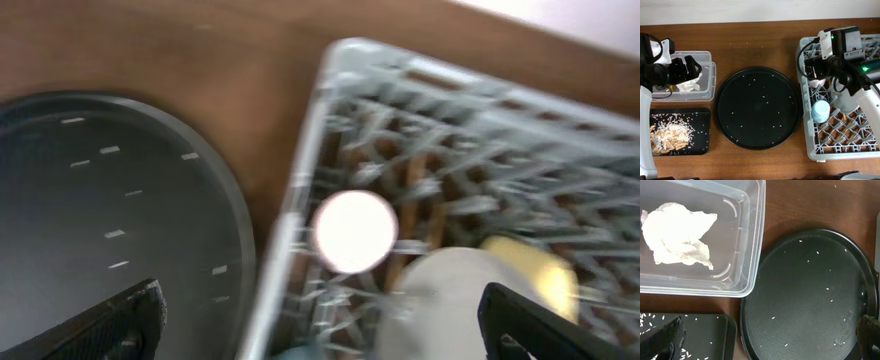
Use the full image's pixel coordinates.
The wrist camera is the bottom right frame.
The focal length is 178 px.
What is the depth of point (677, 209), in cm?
27.2
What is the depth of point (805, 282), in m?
0.398
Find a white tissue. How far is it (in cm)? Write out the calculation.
Position in the image: (679, 235)
Opposite edges: (675, 263), (681, 204)
Size in the image = √((681 − 675)² + (263 − 204)²) = 59 px
Real size ≈ 9.3 cm
Depth = focal length × real size ÷ size in the image = 178 × 9.3 ÷ 59 = 28.1 cm
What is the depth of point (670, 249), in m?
0.270
